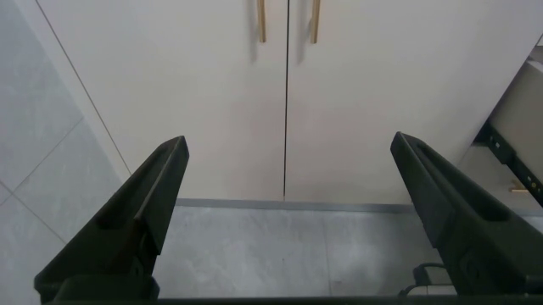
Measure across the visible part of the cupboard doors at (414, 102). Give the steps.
Actual span ≈ 37.8 cm
Opposite edges: (288, 102), (496, 102)
Span in pixels = 496 − 288 = 208 px
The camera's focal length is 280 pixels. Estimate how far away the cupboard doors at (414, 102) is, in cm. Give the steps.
Distance = focal length × actual span / span in pixels = 280 × 37.8 / 208 = 50.9 cm
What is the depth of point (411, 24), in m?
0.413
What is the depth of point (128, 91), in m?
0.525
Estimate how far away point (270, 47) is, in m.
0.451
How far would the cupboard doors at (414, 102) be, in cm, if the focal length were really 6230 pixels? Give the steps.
Distance = focal length × actual span / span in pixels = 6230 × 37.8 / 208 = 1132.2 cm
